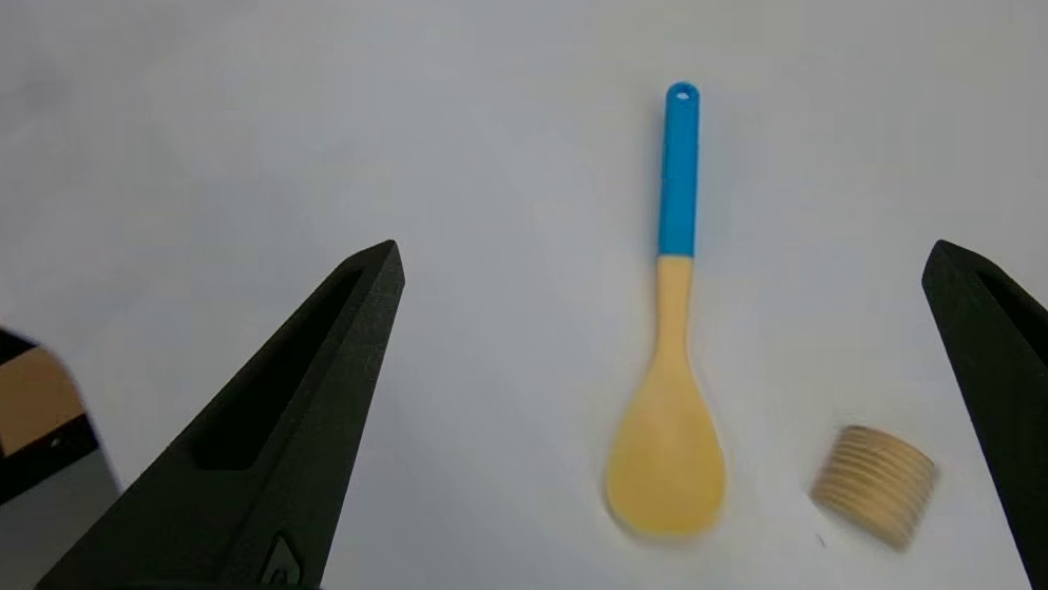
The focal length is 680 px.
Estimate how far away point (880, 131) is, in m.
0.311
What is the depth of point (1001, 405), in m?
0.099
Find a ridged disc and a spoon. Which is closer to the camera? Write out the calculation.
Ridged disc: at (875, 486), depth ≈ 23.4 cm
Spoon: at (673, 350), depth ≈ 25.9 cm
Comparison: 23.4 < 25.9
Answer: ridged disc
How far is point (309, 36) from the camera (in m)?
0.332
